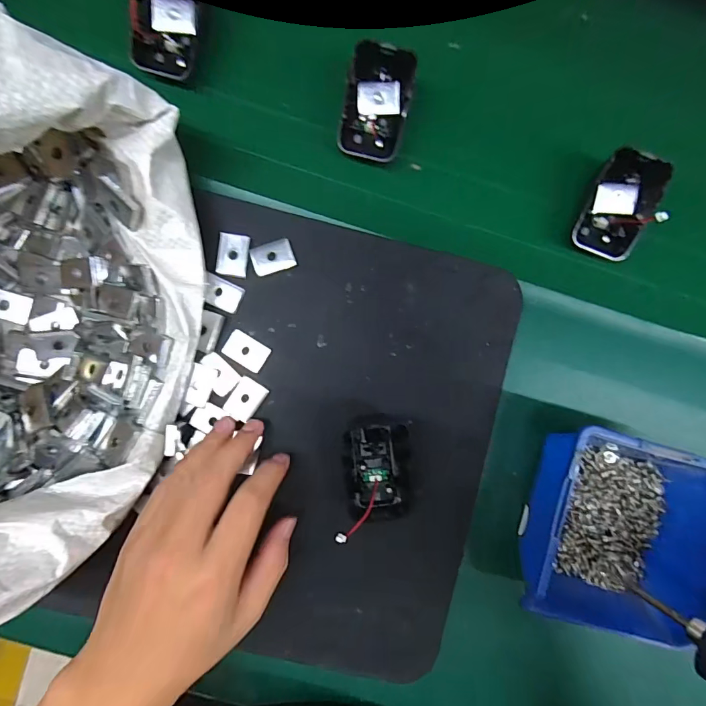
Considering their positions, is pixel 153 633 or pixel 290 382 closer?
pixel 153 633

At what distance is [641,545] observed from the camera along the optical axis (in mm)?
291

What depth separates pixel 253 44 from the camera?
346 millimetres

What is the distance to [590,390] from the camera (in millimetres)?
306

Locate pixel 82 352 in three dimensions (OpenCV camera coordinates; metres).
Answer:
(-0.170, 0.000, 0.261)

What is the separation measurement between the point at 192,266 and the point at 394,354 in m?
0.146

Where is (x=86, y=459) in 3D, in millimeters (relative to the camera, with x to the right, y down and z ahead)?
(-162, 65, 252)

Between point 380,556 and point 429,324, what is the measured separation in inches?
6.73

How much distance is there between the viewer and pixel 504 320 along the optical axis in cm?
29.7

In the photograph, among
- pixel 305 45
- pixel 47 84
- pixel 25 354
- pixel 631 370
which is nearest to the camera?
pixel 47 84

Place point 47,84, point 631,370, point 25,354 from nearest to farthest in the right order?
point 47,84 < point 25,354 < point 631,370

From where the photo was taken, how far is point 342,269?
291 mm

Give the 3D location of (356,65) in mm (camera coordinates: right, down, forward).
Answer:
(2, -194, 279)

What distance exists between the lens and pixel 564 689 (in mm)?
303

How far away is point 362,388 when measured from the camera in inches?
11.67

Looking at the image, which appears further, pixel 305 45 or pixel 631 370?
pixel 305 45

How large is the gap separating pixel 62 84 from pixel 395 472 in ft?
0.924

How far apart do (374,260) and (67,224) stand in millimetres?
202

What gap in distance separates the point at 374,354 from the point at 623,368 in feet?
0.609

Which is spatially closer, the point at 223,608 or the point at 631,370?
the point at 223,608

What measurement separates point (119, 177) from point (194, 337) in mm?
101

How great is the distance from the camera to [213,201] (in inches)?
11.20

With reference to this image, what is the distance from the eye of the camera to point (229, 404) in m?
0.285
